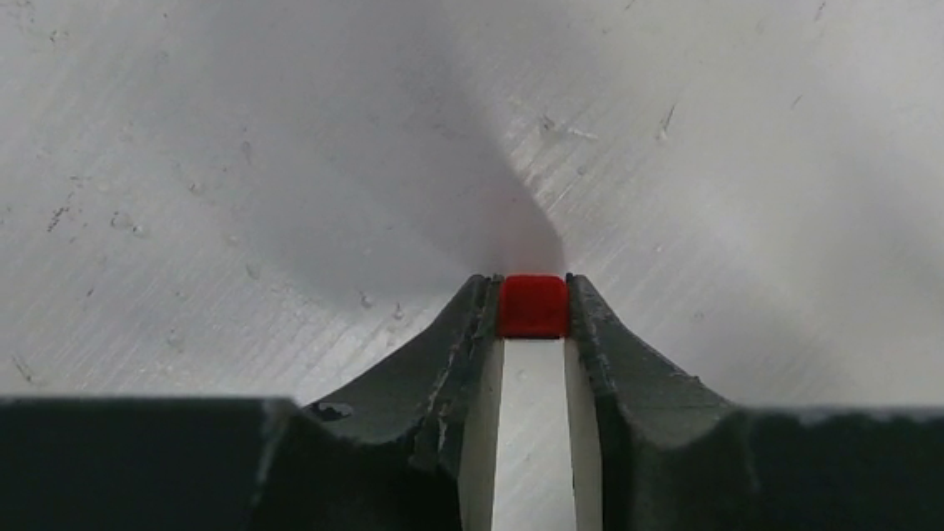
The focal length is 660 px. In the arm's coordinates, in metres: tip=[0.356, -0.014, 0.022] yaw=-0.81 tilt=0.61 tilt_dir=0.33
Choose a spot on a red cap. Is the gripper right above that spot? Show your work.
Red cap: pixel (535, 302)
Spot straight below the gripper: (533, 288)
Error right in the image ≈ -0.006 m
Error up in the image ≈ 0.008 m, ignoring height (the point only appears below the landing spot because of the viewpoint)
Image right, in the arm's axes = (cos(yaw), sin(yaw)) = (cos(-0.81), sin(-0.81)) = (0.689, -0.724)
Image up, in the arm's axes = (-sin(yaw), cos(yaw)) = (0.724, 0.689)
Move = error right × image right + error up × image up = -0.006 × (0.689, -0.724) + 0.008 × (0.724, 0.689) = (0.002, 0.010) m
Target = tip + move = (0.356, -0.014) + (0.002, 0.010) = (0.358, -0.004) m
Distance to move = √(0.002² + 0.010²) = 0.010 m
Lined up (within 0.02 m)? 0.010 < 0.02, so yes
